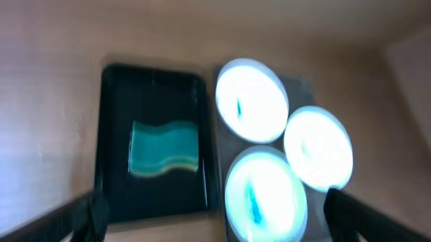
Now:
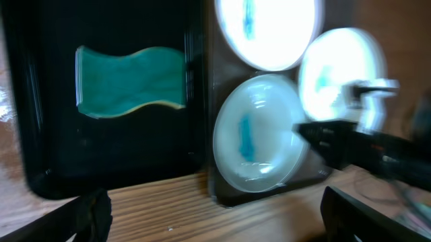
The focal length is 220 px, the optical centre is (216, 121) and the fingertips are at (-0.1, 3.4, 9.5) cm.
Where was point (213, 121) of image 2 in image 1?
[223, 185]
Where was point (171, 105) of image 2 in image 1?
[189, 167]
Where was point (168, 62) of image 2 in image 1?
[186, 130]
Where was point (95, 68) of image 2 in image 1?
[141, 136]
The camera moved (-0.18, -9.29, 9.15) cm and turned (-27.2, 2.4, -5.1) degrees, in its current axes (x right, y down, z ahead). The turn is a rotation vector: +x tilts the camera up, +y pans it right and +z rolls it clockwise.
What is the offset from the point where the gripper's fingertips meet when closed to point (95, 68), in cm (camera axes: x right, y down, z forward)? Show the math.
Same point in image 1: (141, 136)
Lens distortion: small
Corrected for the turn = (141, 136) rotated by (27.2, -2.4, 5.1) degrees = (127, 17)
Disparity in y = 17 - 68 = -51 px
Pixels from centre = 17 - 121 = -104 px
Depth = (focal length · move down - pixels from centre · move ahead) / disparity = (220 · (-9.29) - (-104) · 9.15) / (-51) = (-2043.8 - (-951.6)) / (-51) = -1092.2 / (-51) = 21.4 cm
Right of the camera ≈ -11.9 cm
Down from the camera ≈ -5.3 cm
From the fingertips = (right, down, depth) - fingertips = (-11.9, -5.3, 21.4) - (-0.1, 3.4, 9.5) = (-11.8, -8.7, 11.9) cm
Between the fingers? no
